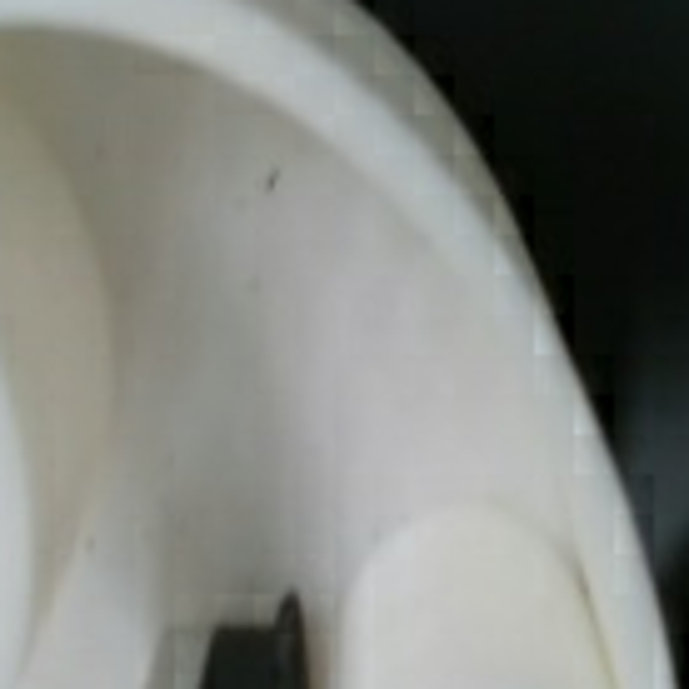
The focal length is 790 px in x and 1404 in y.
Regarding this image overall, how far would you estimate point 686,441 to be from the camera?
9.6 centimetres

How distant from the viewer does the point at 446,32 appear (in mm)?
87

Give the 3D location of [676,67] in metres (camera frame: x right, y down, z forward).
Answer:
(0.038, -0.018, 0.088)

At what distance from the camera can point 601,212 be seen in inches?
3.58

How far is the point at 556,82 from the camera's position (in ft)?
0.29

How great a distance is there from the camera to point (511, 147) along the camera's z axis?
0.293ft

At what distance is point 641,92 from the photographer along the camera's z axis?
0.290 feet

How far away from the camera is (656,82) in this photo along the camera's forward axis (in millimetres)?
88

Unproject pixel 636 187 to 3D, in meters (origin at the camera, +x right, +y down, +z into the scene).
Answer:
(0.035, -0.010, 0.090)

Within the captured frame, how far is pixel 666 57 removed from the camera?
88mm

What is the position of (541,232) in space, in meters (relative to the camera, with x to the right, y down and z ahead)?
(0.023, -0.007, 0.091)

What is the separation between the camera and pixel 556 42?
8.7 cm
